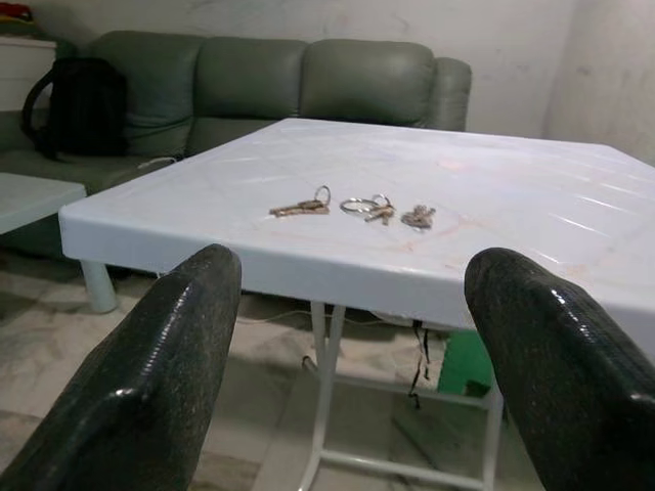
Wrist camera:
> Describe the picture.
Two black gripper fingers face a white folding table with small bunches of keys on it, with a grayish-green sofa and a black backpack behind.
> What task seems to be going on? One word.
Grasping
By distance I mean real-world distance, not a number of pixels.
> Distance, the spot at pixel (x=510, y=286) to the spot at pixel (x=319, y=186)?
I get 43.1 centimeters.
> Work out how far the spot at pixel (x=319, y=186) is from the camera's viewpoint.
I'd say 50.4 centimeters.
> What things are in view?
Table, keys, sofa, backpack, gripper fingers
